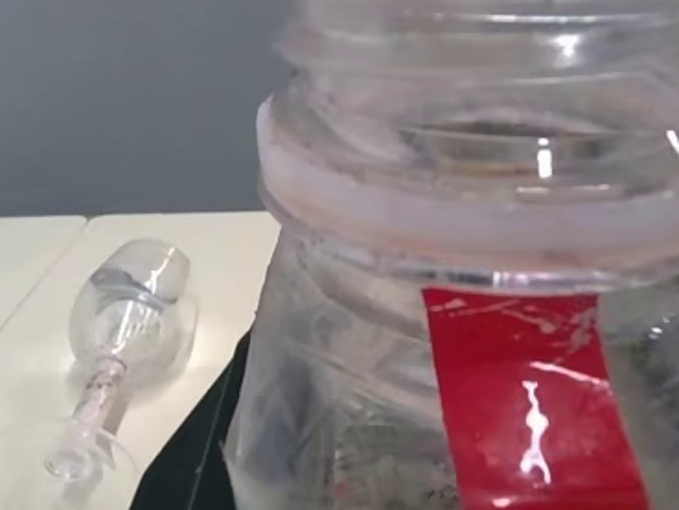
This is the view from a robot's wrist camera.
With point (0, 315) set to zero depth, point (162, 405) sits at -9.6 cm.
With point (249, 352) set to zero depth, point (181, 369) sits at 36.5 cm.
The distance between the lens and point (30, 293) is 52.5 cm.
